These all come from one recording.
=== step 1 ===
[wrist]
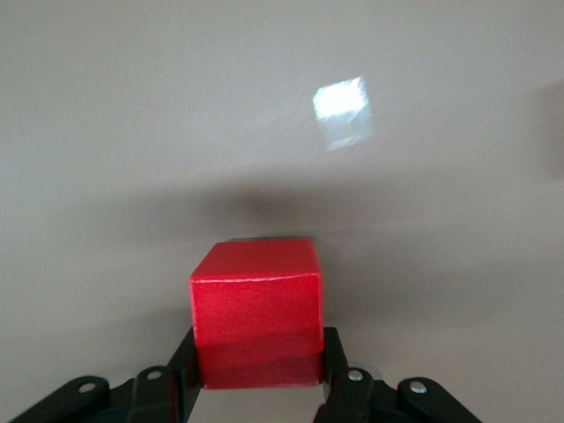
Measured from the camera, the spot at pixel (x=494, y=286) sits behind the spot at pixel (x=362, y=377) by 71 millimetres.
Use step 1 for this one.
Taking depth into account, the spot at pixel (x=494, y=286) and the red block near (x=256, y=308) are 136 millimetres apart.
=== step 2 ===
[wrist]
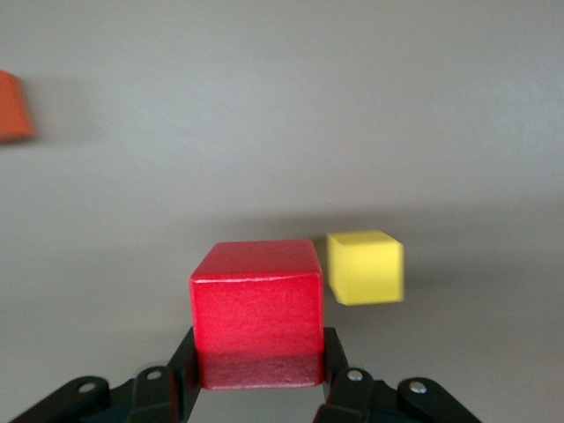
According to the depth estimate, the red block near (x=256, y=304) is 127 millimetres from the camera.
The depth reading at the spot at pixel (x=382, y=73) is 287 millimetres.
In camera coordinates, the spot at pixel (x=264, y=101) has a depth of 286 millimetres.
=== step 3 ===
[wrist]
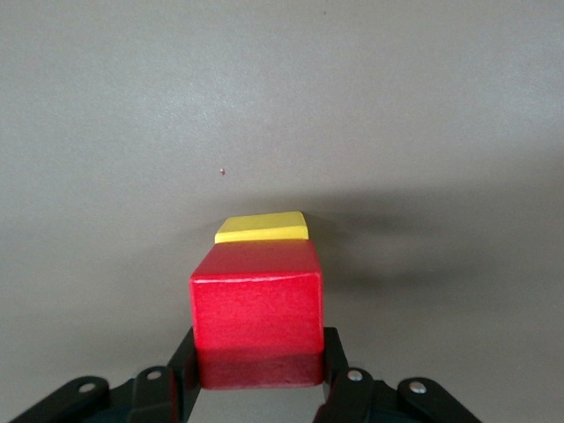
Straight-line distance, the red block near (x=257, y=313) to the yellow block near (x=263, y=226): 64 millimetres.
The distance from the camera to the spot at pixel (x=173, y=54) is 199 millimetres.
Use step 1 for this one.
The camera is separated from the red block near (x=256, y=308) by 130 millimetres.
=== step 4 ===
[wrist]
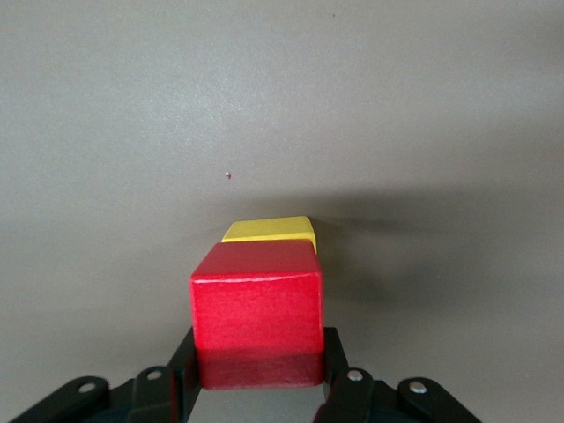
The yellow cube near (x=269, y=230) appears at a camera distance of 187 millimetres.
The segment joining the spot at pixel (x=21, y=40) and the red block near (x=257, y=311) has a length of 204 millimetres.
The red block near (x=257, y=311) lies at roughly 128 millimetres from the camera.
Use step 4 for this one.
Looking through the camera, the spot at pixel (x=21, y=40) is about 192 millimetres away.
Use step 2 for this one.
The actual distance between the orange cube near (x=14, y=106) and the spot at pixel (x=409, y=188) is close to 329 millimetres.
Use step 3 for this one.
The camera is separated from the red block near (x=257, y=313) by 127 millimetres.
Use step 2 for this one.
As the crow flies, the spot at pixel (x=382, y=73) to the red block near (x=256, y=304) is 240 millimetres.
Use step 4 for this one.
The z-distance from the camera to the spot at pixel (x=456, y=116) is 205 millimetres.
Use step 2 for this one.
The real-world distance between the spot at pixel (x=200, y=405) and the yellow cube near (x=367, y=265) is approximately 213 millimetres.
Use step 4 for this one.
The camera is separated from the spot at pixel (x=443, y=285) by 226 millimetres.
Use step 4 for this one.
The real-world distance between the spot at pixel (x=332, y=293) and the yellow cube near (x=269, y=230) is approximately 70 millimetres.
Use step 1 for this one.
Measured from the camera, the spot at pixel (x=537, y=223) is 178 millimetres away.
